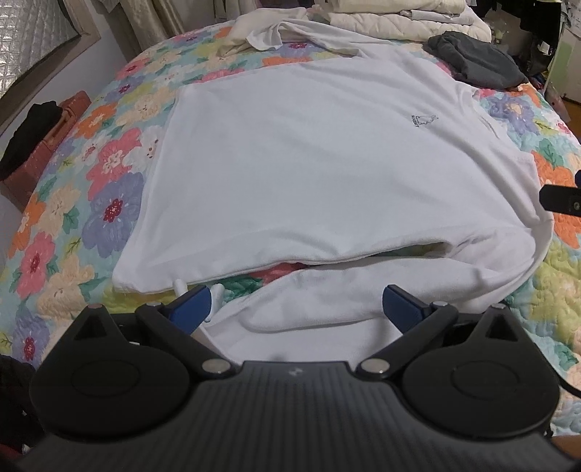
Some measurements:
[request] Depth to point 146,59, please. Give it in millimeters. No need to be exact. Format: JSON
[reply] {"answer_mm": 811}
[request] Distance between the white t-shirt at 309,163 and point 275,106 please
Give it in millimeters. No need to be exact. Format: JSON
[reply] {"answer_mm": 166}
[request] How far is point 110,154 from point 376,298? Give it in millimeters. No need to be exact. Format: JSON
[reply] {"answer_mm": 594}
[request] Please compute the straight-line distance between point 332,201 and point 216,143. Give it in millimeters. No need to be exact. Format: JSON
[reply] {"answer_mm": 233}
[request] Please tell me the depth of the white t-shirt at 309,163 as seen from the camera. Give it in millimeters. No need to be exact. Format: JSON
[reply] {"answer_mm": 387}
